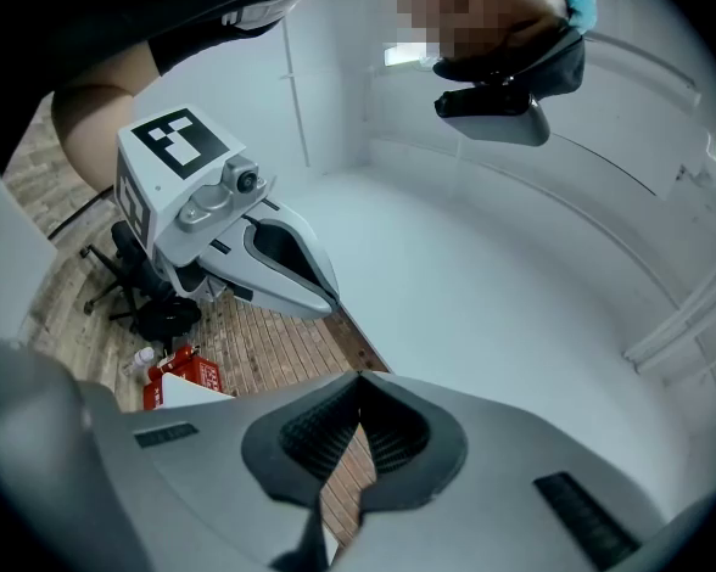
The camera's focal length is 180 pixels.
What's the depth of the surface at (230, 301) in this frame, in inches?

49.4 in

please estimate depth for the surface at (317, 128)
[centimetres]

192.1 cm

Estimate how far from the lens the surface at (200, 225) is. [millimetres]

92 mm

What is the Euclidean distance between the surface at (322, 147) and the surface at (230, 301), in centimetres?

228.6 cm

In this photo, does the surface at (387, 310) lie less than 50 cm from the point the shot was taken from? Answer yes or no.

no

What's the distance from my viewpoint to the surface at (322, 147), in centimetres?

215.5 cm

